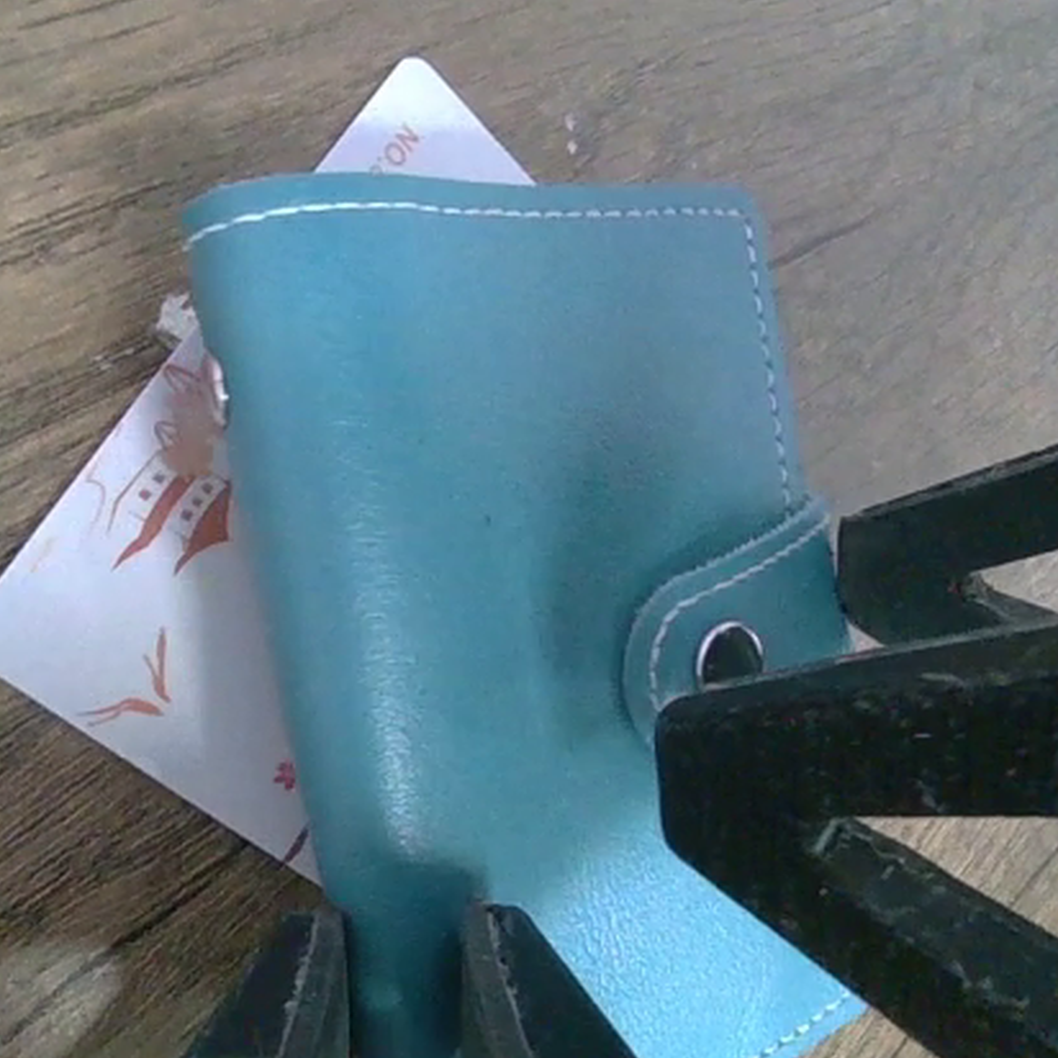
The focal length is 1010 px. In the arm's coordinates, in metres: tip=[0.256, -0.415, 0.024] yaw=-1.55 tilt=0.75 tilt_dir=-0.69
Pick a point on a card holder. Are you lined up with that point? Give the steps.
Card holder: at (517, 458)
Where the gripper would land if lowered vertically: (404, 968)
Gap right in the picture ~ 0.010 m
Gap up in the picture ~ 0.049 m
Picture right, in the arm's axes = (cos(yaw), sin(yaw)) = (cos(-1.55), sin(-1.55)) = (0.021, -1.000)
Picture up, in the arm's axes = (-sin(yaw), cos(yaw)) = (1.000, 0.021)
Move = gap right * picture right + gap up * picture up = 0.010 * (0.021, -1.000) + 0.049 * (1.000, 0.021) = (0.049, -0.009) m
Target = tip + move = (0.256, -0.415) + (0.049, -0.009) = (0.305, -0.424) m
Length of the move = sqrt(0.049**2 + (-0.009)**2) = 0.050 m
Lined up (within 0.02 m)? 0.050 >= 0.02, so no
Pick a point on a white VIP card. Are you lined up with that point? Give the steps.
White VIP card: at (121, 620)
Where the gripper would land if lowered vertically: (404, 968)
Gap right in the picture ~ -0.023 m
Gap up in the picture ~ 0.033 m
Picture right, in the arm's axes = (cos(yaw), sin(yaw)) = (cos(-1.55), sin(-1.55)) = (0.021, -1.000)
Picture up, in the arm's axes = (-sin(yaw), cos(yaw)) = (1.000, 0.021)
Move = gap right * picture right + gap up * picture up = -0.023 * (0.021, -1.000) + 0.033 * (1.000, 0.021) = (0.033, 0.024) m
Target = tip + move = (0.256, -0.415) + (0.033, 0.024) = (0.289, -0.391) m
Length of the move = sqrt(0.033**2 + 0.024**2) = 0.041 m
Lined up (within 0.02 m)? 0.041 >= 0.02, so no
